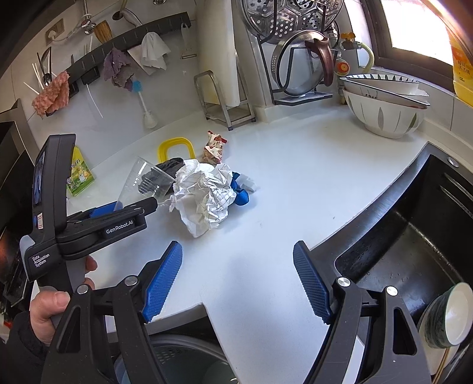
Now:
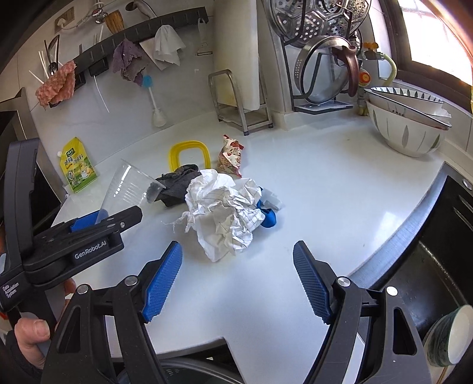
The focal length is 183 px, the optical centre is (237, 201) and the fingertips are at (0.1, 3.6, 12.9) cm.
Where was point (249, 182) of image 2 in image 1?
[224, 167]
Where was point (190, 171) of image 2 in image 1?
[176, 163]
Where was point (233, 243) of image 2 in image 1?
[209, 218]
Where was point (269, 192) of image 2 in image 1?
[245, 177]
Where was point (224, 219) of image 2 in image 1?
[202, 199]
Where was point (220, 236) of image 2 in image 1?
[201, 215]
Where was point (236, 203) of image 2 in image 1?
[210, 183]
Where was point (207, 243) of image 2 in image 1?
[189, 221]
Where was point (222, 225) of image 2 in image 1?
[201, 205]
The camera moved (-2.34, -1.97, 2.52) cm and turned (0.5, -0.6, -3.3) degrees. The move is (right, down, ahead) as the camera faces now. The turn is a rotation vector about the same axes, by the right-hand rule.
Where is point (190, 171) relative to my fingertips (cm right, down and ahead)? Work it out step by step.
Same point in image 1: (176, 163)
Lens distortion: too large to triangulate
Depth by eye ~ 26.2 cm
Right of the camera ~ -7.0 cm
Down from the camera ~ -4.4 cm
Offset = (right, down, depth) - fingertips = (-7.0, -4.4, 26.2) - (0.1, 3.6, 12.9) = (-7.1, -8.0, 13.3) cm
Between the fingers? no
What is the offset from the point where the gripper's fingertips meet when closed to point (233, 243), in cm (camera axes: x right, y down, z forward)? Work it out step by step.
Same point in image 1: (209, 218)
Lens distortion: small
Corrected for the turn = (209, 218) rotated by (-0.5, 0.6, 3.3) degrees = (210, 218)
Parallax in y = 218 - 243 = -25 px
Pixels from centre = 218 - 201 = 17 px
Depth = (focal length * move down - pixels from centre * move ahead) / parallax = (183 * (-1.97) - 17 * 2.52) / (-25) = (-360.51 - 42.84) / (-25) = -403.35 / (-25) = 16.1 cm
Right of the camera = (x - centre x) * depth / focal length = (233 - 237) * 16.1 / 183 = -0.4 cm
Down from the camera = (y - centre y) * depth / focal length = (243 - 201) * 16.1 / 183 = 3.7 cm
Offset = (right, down, depth) - fingertips = (-0.4, 3.7, 16.1) - (0.1, 3.6, 12.9) = (-0.5, 0.1, 3.2) cm
Between the fingers? no
